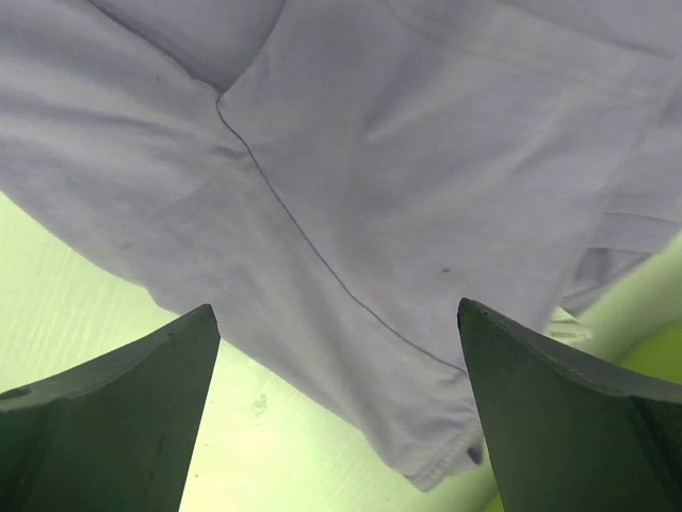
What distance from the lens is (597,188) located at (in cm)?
23.6

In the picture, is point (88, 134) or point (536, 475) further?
point (88, 134)

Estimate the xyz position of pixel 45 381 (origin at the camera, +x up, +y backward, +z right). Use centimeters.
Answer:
(-2.4, -8.3, -5.9)

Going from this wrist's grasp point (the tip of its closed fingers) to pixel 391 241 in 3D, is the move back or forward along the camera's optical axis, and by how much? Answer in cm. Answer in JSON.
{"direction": "forward", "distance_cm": 8.9}

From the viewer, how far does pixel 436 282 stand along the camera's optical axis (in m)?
0.249

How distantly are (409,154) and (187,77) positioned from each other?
11.8 cm

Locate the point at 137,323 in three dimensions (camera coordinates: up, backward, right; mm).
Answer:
(-36, -243, -119)

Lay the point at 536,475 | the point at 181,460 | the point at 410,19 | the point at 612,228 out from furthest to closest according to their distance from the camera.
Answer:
the point at 612,228 > the point at 410,19 > the point at 181,460 > the point at 536,475

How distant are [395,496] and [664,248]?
0.822 ft

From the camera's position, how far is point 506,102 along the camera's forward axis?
21.2 cm

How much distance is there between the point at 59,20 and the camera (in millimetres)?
188

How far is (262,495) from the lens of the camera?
296 millimetres

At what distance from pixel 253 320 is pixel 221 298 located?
23 millimetres

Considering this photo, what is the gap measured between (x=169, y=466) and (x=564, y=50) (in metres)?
0.237

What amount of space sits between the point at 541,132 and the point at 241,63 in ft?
0.530

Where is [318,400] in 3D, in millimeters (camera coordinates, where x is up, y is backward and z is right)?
(-89, -269, -14)

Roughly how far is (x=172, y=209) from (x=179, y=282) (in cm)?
4.2

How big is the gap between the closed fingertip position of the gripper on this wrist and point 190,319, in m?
0.050

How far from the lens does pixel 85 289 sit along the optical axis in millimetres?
233

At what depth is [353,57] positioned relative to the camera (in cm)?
20.3

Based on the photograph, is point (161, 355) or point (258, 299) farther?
point (258, 299)

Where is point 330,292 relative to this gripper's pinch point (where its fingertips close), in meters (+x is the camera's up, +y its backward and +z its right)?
(0.000, -0.096, -0.004)

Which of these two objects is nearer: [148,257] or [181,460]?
[181,460]

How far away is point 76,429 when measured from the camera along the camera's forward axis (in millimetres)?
70

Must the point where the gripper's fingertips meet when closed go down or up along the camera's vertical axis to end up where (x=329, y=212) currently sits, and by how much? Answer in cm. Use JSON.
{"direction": "up", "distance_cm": 4.5}

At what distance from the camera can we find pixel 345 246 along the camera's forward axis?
0.237m

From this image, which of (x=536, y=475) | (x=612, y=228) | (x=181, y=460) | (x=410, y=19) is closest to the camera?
(x=536, y=475)
